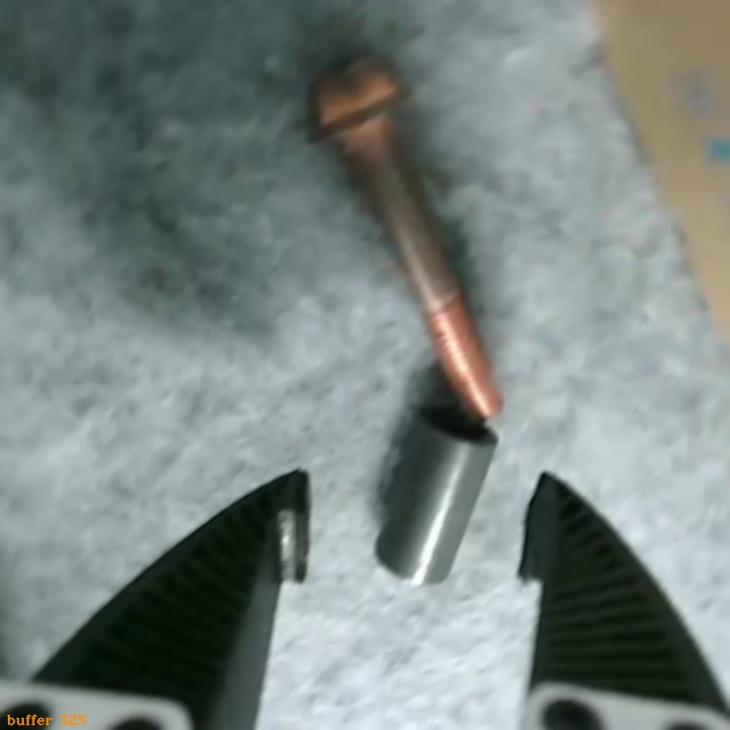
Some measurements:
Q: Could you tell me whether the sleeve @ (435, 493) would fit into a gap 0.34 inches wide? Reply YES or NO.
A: NO
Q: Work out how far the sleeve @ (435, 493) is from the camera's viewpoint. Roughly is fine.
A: 6 inches
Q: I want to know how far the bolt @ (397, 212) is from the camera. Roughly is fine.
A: 5 inches
